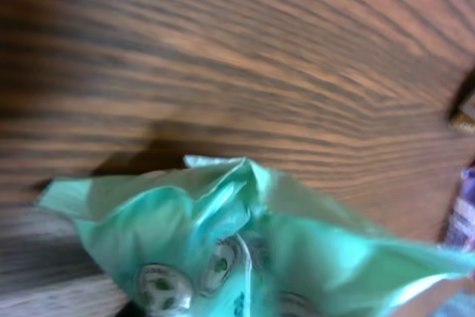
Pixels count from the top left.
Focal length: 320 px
Is the teal packet at pixel (257, 270) inside 4.8 centimetres of the manipulator's finger tips? Answer: Yes
